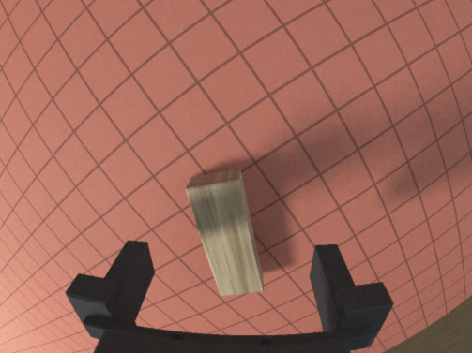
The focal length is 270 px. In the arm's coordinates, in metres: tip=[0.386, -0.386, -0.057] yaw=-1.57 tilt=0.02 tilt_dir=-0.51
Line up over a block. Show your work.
Block: at (226, 230)
Where the gripper would land: (232, 237)
Error right in the picture ≈ -0.003 m
Error up in the picture ≈ 0.005 m
Picture right, in the arm's axes = (cos(yaw), sin(yaw)) = (cos(-1.57), sin(-1.57)) = (0.001, -1.000)
Picture up, in the arm's axes = (-sin(yaw), cos(yaw)) = (1.000, 0.001)
Move = error right * picture right + error up * picture up = -0.003 * (0.001, -1.000) + 0.005 * (1.000, 0.001) = (0.005, 0.003) m
New position = tip + move = (0.386, -0.386) + (0.005, 0.003) = (0.391, -0.383) m
Distance to move = sqrt(0.005^2 + 0.003^2) = 0.006 m
Lined up before the move (within 0.02 m)? 0.006 < 0.02, so yes
